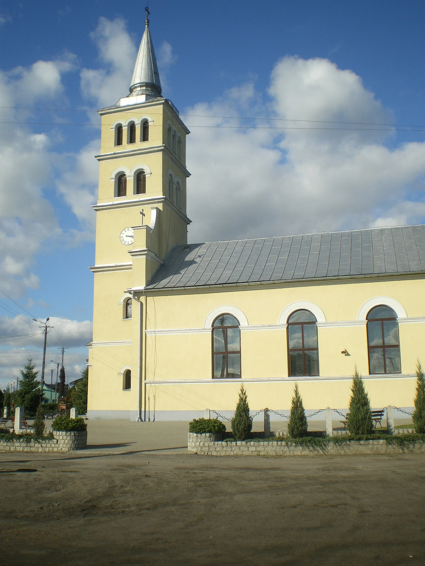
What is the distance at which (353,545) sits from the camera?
613 cm

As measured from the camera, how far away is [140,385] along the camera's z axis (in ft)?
76.0

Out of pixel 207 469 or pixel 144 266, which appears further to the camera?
pixel 144 266

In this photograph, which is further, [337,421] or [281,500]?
[337,421]

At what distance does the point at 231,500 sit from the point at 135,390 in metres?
15.4

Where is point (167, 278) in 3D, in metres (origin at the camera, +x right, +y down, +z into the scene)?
(-2.26, -0.23, 24.56)

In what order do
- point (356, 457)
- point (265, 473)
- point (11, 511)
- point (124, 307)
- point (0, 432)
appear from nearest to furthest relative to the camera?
point (11, 511) < point (265, 473) < point (356, 457) < point (0, 432) < point (124, 307)

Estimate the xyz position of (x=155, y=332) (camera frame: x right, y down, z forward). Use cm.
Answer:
(-275, 239, 2338)

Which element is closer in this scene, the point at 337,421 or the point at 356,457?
the point at 356,457

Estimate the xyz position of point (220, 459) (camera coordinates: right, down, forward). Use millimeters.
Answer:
(226, 4744, 13055)

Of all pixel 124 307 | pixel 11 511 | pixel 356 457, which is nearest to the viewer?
pixel 11 511

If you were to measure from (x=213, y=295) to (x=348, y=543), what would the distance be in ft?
56.1

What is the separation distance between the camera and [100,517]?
25.1ft

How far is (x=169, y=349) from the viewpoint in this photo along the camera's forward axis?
23031mm

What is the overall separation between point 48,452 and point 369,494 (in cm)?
1025

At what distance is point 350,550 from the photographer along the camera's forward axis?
5965 mm

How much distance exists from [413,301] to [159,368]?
11727 millimetres

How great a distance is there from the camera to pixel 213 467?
11586 millimetres

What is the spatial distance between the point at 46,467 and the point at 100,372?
1374cm

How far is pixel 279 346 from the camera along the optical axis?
21.6 metres

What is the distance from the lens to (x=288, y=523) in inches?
278

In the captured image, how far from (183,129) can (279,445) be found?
2327 cm

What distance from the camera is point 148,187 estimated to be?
2755cm
